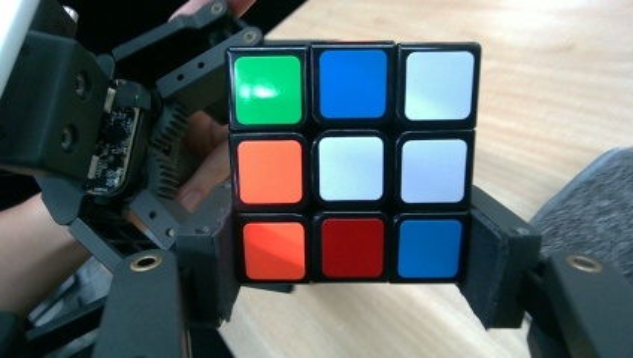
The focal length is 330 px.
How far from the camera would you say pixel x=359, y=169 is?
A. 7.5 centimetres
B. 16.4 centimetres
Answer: A
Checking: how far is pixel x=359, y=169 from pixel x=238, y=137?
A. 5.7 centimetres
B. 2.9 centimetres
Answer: B
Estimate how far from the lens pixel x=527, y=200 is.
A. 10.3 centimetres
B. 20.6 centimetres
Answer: B
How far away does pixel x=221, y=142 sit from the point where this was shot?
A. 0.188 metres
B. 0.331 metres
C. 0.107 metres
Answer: A
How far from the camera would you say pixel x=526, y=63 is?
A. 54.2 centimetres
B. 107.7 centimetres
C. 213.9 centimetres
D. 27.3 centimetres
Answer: D
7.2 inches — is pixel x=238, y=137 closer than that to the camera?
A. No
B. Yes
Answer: B
